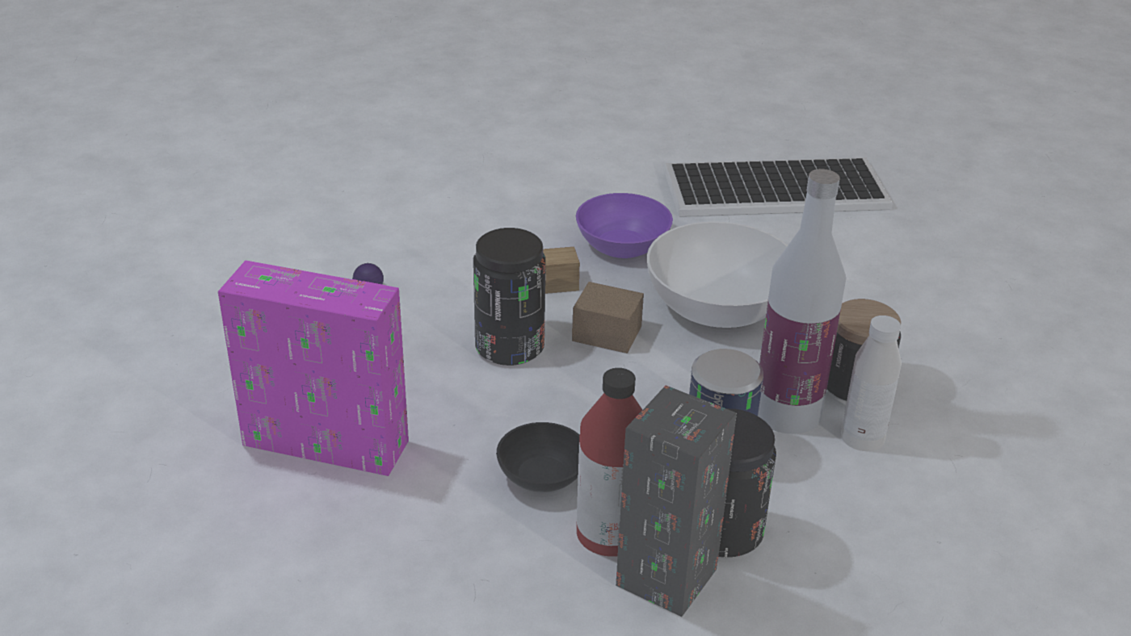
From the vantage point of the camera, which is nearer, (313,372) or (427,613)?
(427,613)

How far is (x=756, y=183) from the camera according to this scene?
1845 mm

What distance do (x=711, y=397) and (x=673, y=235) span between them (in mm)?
370

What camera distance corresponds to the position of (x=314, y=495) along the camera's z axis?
4.389ft

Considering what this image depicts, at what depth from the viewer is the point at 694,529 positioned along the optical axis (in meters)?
1.156

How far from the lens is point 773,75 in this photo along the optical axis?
7.132ft

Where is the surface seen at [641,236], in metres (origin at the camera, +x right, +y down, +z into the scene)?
(0.101, -0.108, 1.747)

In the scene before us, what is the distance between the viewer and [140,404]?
1.448 m

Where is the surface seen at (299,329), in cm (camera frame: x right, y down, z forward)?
(-26.0, 1.1, 127.9)

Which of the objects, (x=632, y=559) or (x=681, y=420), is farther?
(x=632, y=559)

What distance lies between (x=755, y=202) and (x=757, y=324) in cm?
27.0

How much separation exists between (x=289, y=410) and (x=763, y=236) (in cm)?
64.4

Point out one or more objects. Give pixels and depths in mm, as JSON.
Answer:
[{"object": "box", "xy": [673, 498], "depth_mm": 1142}]

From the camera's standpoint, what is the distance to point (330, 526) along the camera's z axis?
1.302m

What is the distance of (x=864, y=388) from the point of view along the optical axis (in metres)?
1.367

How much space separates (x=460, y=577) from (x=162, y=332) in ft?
1.775

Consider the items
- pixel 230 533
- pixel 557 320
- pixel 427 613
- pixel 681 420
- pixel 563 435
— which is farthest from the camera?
pixel 557 320

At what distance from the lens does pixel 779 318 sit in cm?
135.7
